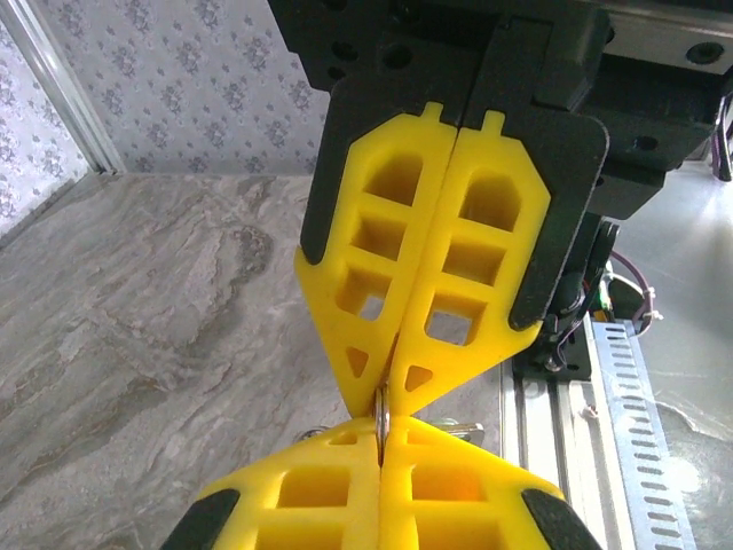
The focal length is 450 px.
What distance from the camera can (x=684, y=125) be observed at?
0.098 meters

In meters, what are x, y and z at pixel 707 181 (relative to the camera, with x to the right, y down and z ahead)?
(0.454, -0.127, 0.601)

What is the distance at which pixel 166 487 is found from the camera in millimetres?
376

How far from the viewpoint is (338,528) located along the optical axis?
0.186 feet

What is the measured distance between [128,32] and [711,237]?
2.829 ft

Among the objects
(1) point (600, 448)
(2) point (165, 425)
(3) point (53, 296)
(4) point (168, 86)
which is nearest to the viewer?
(1) point (600, 448)

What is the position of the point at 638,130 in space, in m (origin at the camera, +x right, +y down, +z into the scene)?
(0.062, -0.034, 0.103)

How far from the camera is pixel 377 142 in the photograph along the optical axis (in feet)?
0.284

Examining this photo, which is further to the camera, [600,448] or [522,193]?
[600,448]

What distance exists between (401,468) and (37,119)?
918 millimetres

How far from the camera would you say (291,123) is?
74.8 centimetres

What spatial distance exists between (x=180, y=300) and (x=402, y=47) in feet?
1.685

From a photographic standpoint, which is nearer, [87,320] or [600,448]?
[600,448]

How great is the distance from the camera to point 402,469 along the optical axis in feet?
0.226

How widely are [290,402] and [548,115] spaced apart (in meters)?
0.391

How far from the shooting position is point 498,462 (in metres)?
0.071

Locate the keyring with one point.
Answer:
[381,413]

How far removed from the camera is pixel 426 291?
0.285 feet
